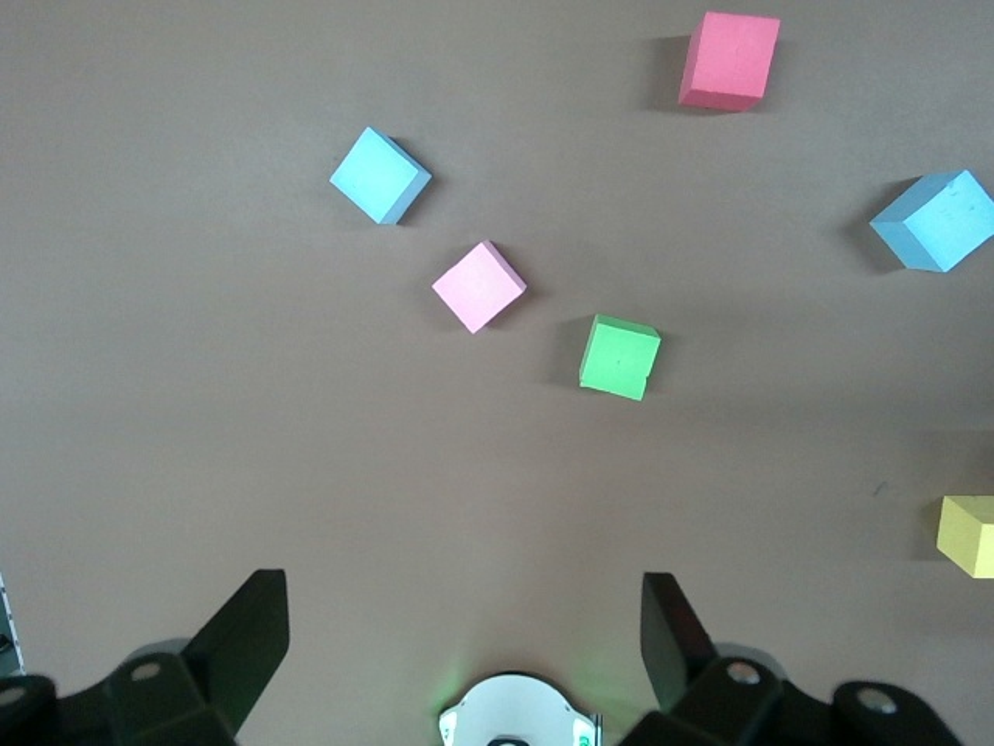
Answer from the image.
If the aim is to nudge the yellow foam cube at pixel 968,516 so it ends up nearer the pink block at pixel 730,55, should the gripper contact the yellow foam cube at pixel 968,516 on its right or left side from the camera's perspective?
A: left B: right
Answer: B: right
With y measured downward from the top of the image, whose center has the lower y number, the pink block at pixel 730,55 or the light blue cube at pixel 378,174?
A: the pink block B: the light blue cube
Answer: A: the pink block
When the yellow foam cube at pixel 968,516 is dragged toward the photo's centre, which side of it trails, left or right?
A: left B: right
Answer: B: right
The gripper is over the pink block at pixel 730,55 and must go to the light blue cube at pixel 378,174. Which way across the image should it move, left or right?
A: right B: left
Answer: B: left
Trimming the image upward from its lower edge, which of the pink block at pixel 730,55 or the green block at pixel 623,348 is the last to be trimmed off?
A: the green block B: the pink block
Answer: B: the pink block
